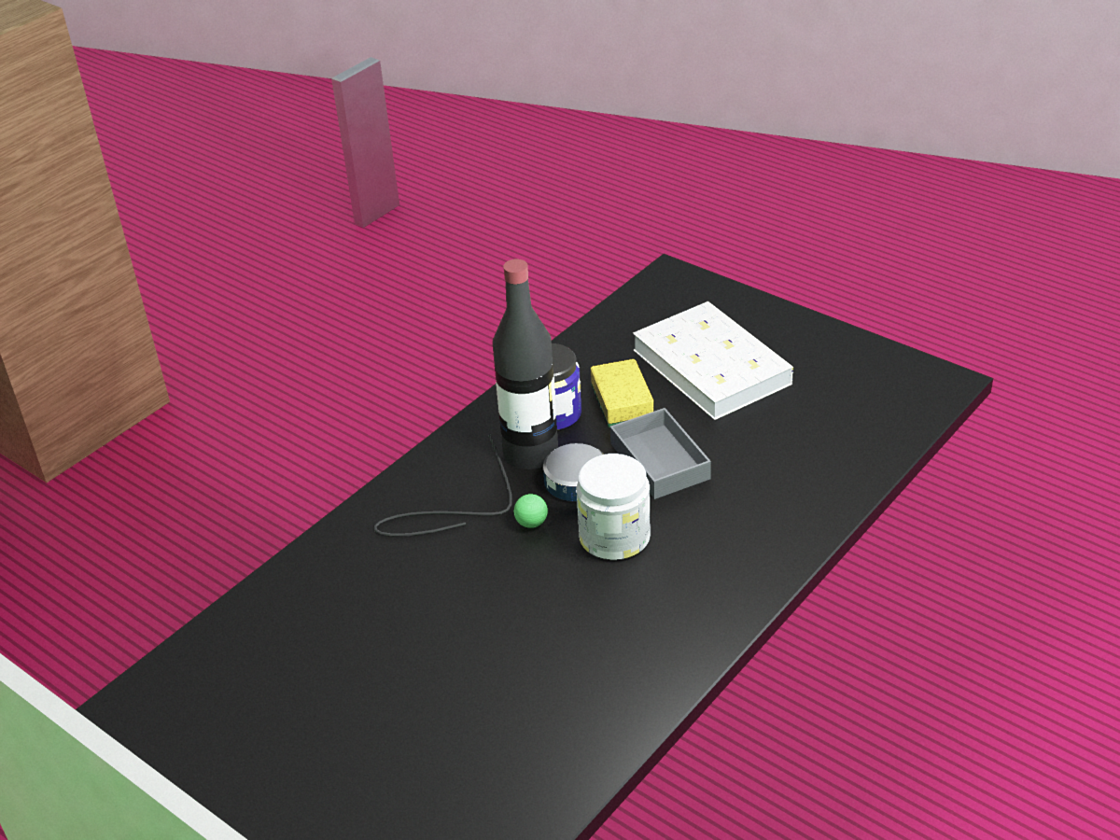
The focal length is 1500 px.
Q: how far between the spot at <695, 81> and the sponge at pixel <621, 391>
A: 2.68 metres
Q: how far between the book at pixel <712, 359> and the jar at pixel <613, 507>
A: 0.40 metres
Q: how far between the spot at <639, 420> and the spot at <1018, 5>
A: 2.58 metres
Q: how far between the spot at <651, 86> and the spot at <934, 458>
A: 1.75 metres
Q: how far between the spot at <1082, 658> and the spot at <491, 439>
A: 1.46 metres
